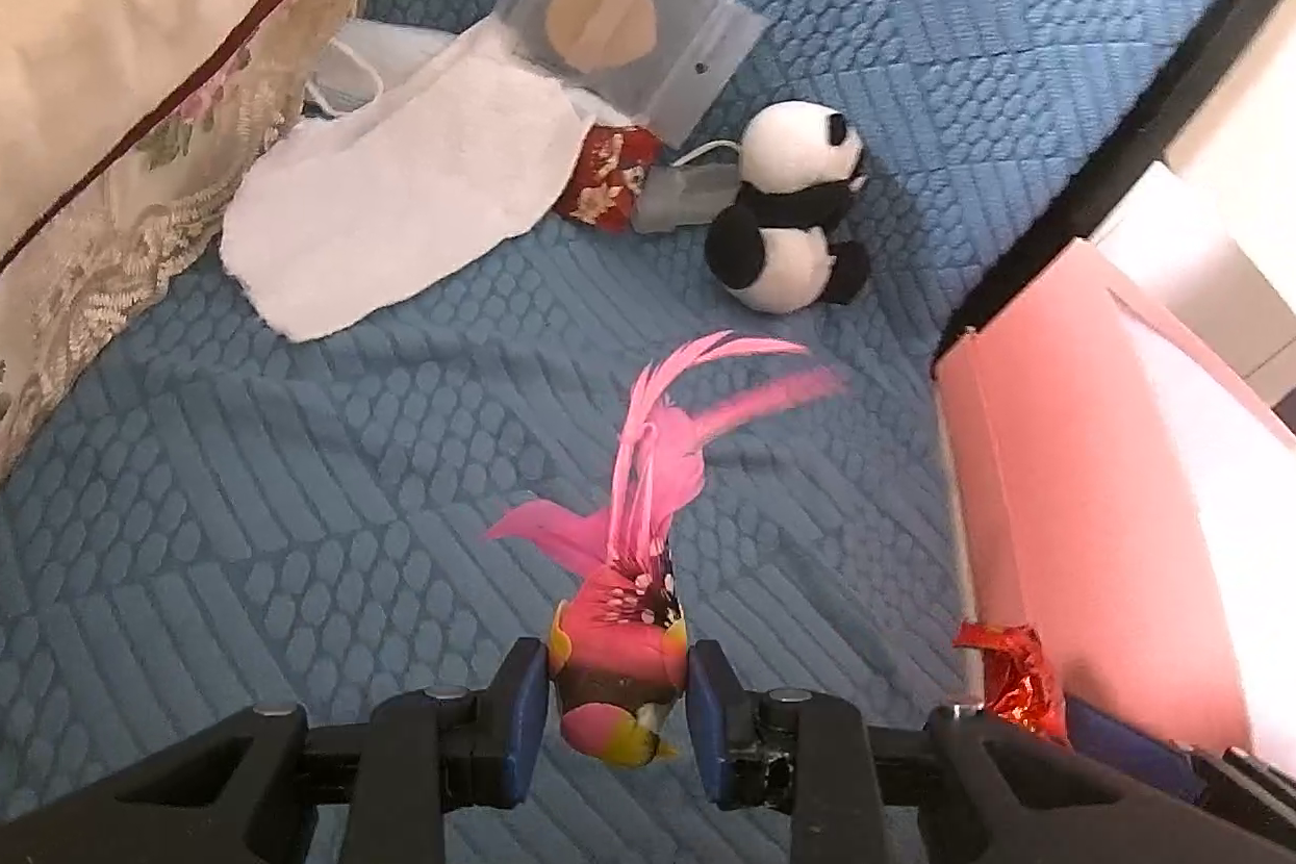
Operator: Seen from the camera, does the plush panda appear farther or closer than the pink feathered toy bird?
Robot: Farther.
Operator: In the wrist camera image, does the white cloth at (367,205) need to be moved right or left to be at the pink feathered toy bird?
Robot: Right.
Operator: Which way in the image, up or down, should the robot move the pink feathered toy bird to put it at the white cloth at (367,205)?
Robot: Up.
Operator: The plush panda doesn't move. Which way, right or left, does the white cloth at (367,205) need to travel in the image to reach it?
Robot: Right.
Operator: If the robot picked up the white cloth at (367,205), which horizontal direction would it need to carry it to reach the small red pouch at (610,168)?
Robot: Right.
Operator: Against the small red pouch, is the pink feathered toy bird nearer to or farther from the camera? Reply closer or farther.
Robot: Closer.
